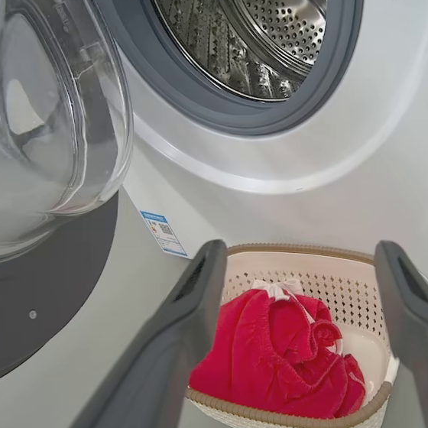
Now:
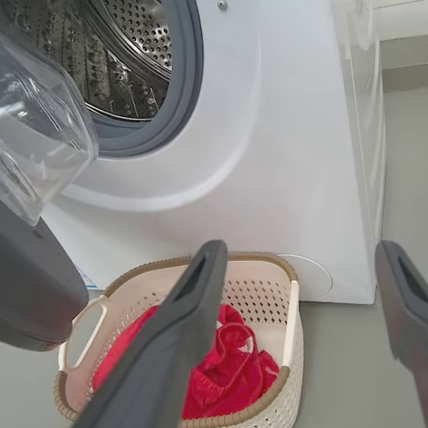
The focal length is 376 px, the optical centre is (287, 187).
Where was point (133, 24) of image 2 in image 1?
[258, 1]
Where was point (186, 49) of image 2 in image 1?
[340, 30]
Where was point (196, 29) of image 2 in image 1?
[357, 10]
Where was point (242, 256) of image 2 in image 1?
[342, 254]
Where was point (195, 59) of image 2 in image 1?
[345, 43]
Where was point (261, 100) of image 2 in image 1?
[412, 96]
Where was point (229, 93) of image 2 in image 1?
[373, 84]
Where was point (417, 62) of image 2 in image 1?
out of view
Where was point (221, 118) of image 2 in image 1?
[356, 109]
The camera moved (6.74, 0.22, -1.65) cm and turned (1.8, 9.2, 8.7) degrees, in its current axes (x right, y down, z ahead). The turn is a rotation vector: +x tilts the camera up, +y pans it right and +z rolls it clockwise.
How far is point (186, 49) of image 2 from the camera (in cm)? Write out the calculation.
Same point in image 1: (340, 30)
Lens distortion: small
With the camera's turn undone = (340, 30) rotated by (-1.8, -9.2, -8.7) degrees = (256, 43)
Parallax in x = 256 − 186 = 70 px
Pixels from centre = 256 − 287 = -31 px
Depth = (focal length × move right − pixels from centre × move ahead) ÷ parallax = (376 × 6.74 − (-31) × (-1.65)) ÷ 70 = (2534.24 − 51.15) ÷ 70 = 2483.09 ÷ 70 = 35.5 cm
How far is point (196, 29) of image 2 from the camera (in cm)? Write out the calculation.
Same point in image 1: (357, 10)
Lens distortion: small
With the camera's turn undone = (357, 10) rotated by (-1.8, -9.2, -8.7) degrees = (270, 22)
Parallax in x = 270 − 196 = 74 px
Pixels from centre = 270 − 287 = -17 px
Depth = (focal length × move right − pixels from centre × move ahead) ÷ parallax = (376 × 6.74 − (-17) × (-1.65)) ÷ 74 = (2534.24 − 28.05) ÷ 74 = 2506.19 ÷ 74 = 33.9 cm
